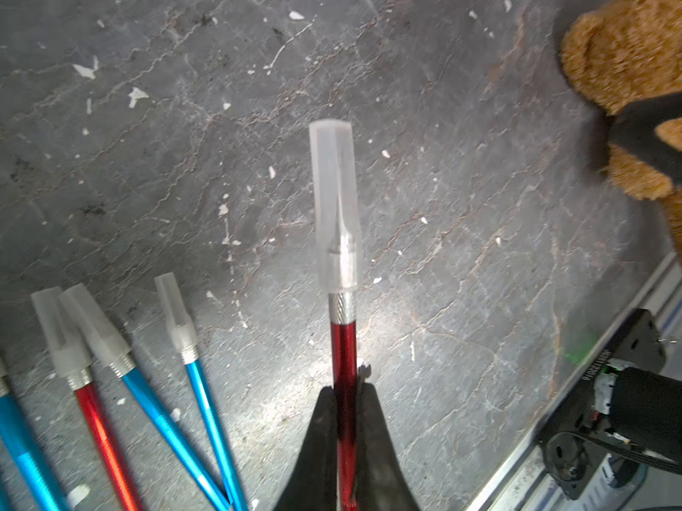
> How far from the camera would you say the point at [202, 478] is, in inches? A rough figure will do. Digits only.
7
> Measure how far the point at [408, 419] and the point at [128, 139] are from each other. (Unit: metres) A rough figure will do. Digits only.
0.25
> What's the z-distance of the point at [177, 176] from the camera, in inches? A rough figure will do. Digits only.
6
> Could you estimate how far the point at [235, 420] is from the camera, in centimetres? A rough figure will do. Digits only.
18
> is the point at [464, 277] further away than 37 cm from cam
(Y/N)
N
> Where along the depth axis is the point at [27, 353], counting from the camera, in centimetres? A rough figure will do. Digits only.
14
